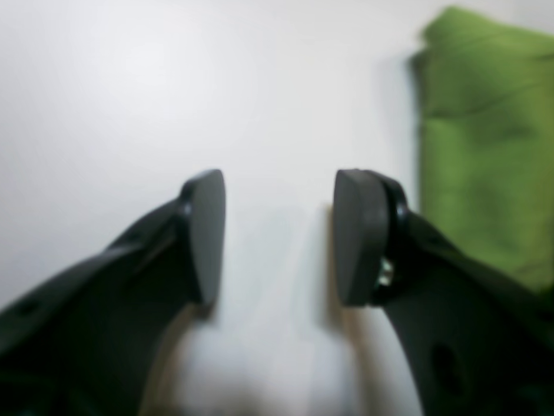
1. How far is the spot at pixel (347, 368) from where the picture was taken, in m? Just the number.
0.139
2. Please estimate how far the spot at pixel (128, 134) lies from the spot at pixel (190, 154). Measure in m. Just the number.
0.024
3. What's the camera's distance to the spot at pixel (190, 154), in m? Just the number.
0.128
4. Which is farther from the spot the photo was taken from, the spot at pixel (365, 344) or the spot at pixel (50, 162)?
spot at pixel (365, 344)
